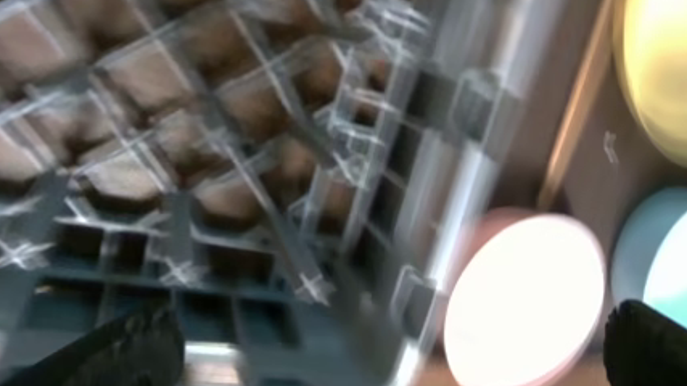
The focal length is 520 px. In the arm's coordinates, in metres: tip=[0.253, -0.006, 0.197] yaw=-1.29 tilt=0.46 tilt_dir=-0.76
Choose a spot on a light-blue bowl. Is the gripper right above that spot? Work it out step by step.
Light-blue bowl: pixel (682, 266)
Spot straight below the gripper: (235, 124)
Error right in the image ≈ 0.330 m
Error up in the image ≈ -0.130 m
Image right, in the arm's axes = (cos(yaw), sin(yaw)) = (cos(-1.29), sin(-1.29)) = (0.277, -0.961)
Image up, in the arm's axes = (-sin(yaw), cos(yaw)) = (0.961, 0.277)
Move = error right × image right + error up × image up = 0.330 × (0.277, -0.961) + (-0.130) × (0.961, 0.277) = (-0.034, -0.353) m
Target = tip + move = (0.253, -0.006) + (-0.034, -0.353) = (0.219, -0.359) m
Distance to move = √((-0.034)² + (-0.353)²) = 0.355 m
Lined up (within 0.02 m)? 0.355 ≥ 0.02, so no
